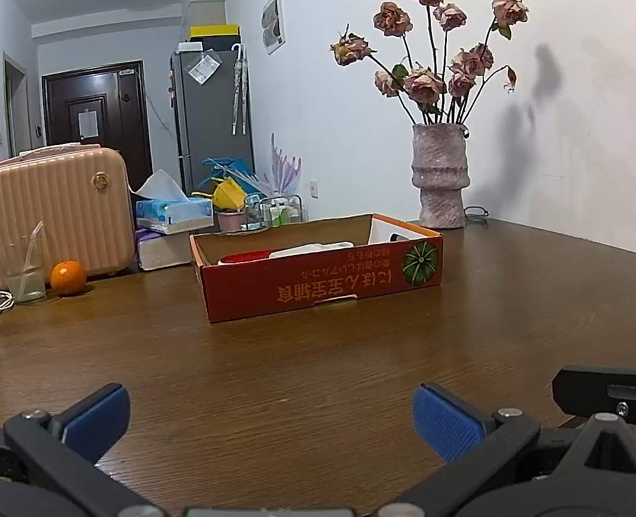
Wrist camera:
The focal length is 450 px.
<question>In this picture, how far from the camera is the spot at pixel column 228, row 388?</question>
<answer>37.2 cm</answer>
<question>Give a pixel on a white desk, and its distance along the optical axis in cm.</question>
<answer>I don't see the white desk anywhere in the frame.</answer>
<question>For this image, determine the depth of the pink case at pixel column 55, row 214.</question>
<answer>68.3 cm</answer>
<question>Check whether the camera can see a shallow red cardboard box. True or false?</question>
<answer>true</answer>
